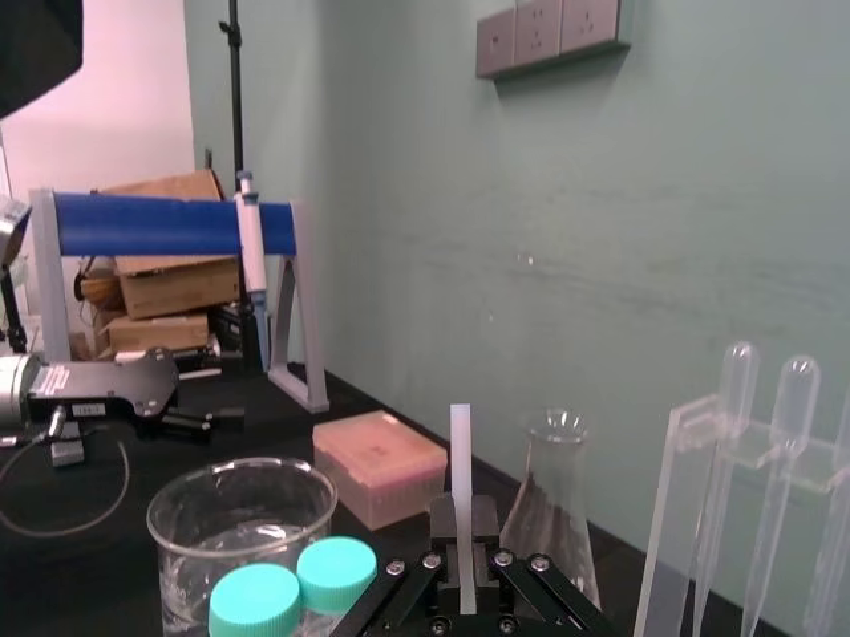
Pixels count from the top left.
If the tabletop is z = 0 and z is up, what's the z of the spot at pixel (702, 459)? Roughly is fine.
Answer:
Approx. 16 centimeters
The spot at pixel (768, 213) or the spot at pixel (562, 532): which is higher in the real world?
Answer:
The spot at pixel (768, 213)
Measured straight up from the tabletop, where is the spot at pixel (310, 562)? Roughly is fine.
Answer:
Approx. 12 centimeters
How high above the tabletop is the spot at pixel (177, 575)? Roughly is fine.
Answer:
Approx. 10 centimeters
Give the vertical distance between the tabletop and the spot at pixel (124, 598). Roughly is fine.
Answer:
Approx. 0 centimeters
